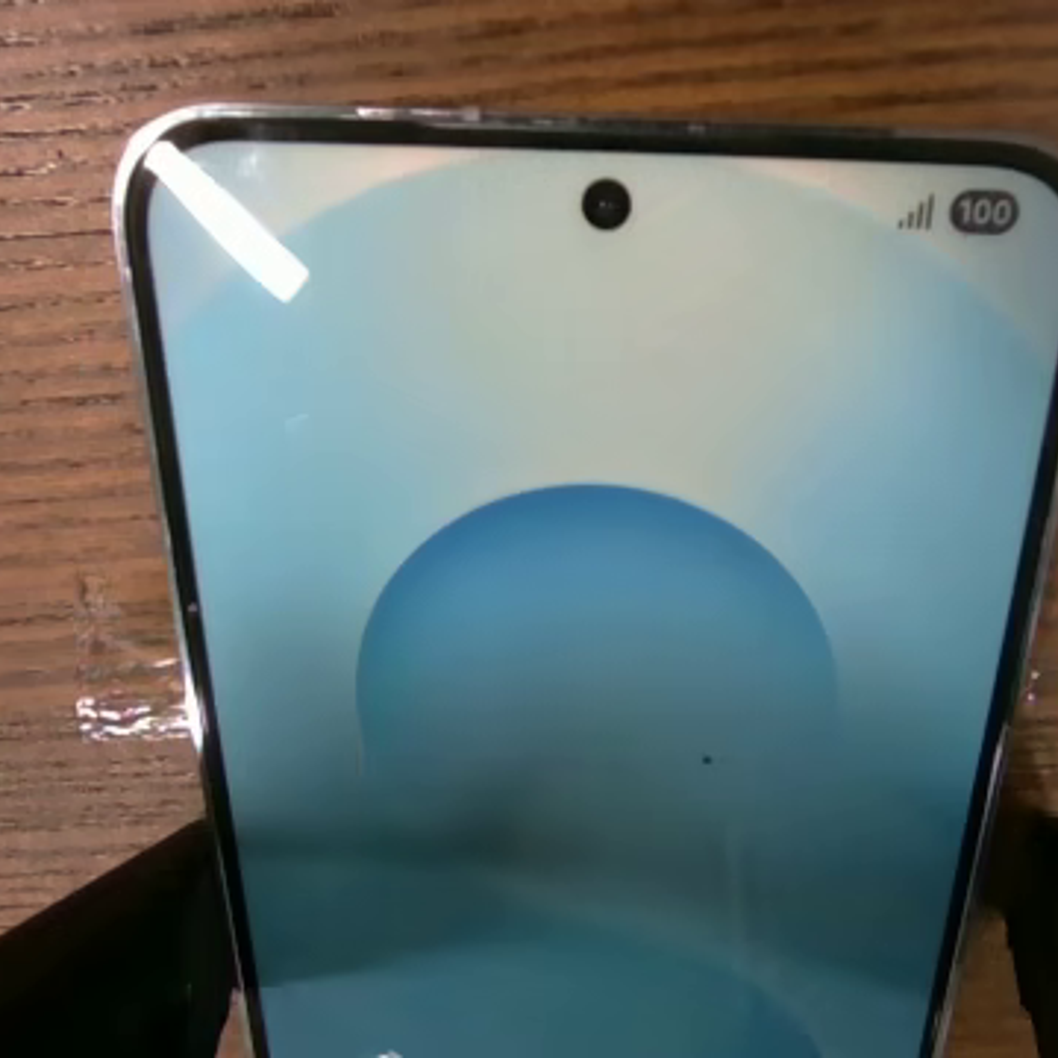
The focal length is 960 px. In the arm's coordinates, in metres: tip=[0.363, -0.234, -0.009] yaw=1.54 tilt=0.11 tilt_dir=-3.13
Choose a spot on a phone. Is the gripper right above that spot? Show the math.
Phone: pixel (615, 383)
Spot straight below the gripper: (630, 868)
Gap right in the picture ≈ -0.002 m
Gap up in the picture ≈ 0.050 m
Picture right, in the arm's axes = (cos(yaw), sin(yaw)) = (cos(1.54), sin(1.54)) = (0.031, 1.000)
Picture up, in the arm's axes = (-sin(yaw), cos(yaw)) = (-1.000, 0.031)
Move = gap right × picture right + gap up × picture up = -0.002 × (0.031, 1.000) + 0.050 × (-1.000, 0.031) = (-0.050, 0.000) m
Goal = tip + move = (0.363, -0.234) + (-0.050, 0.000) = (0.313, -0.234) m
Distance to move = √((-0.050)² + 0.000²) = 0.050 m
Lined up (within 0.02 m)? 0.050 ≥ 0.02, so no
